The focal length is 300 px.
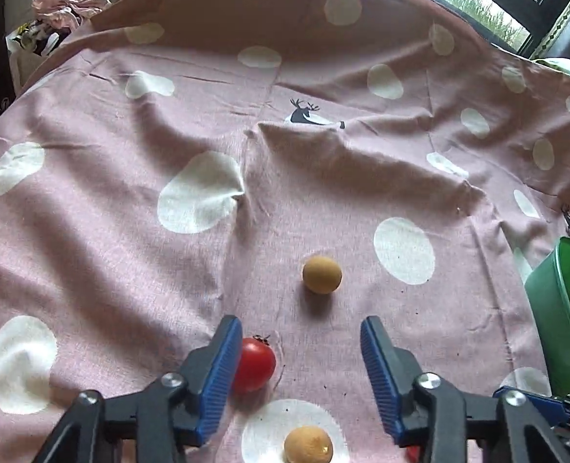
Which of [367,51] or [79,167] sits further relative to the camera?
[367,51]

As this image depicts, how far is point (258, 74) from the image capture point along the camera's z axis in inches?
14.71

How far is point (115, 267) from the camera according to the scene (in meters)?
0.156

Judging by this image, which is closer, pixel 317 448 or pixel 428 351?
pixel 317 448

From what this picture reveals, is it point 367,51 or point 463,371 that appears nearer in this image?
point 463,371

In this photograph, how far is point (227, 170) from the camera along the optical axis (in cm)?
20.8

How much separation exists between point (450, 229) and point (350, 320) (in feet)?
0.550

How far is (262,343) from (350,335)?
6.8cm

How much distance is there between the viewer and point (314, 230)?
24.1 centimetres

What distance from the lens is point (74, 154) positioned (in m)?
0.213

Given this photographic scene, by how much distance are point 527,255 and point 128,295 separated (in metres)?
0.447

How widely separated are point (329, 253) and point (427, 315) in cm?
9.7

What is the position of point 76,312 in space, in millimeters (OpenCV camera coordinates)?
(-132, 48, 149)

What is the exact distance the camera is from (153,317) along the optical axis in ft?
0.457

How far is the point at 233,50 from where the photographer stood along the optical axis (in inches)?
15.82

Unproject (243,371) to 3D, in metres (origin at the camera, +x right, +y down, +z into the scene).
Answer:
(-0.023, 0.073, 0.144)

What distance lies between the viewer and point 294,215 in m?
0.246

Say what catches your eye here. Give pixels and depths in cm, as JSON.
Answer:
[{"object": "glossy red cherry tomato", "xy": [256, 364], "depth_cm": 14.7}, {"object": "wrinkled pink cloth", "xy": [110, 222], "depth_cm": 18.8}]
